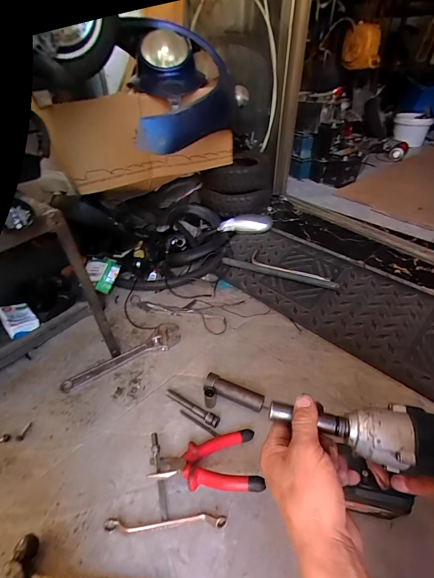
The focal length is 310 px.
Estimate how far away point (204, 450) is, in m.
0.523
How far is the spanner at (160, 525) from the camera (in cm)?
47.7
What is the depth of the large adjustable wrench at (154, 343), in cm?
73.6
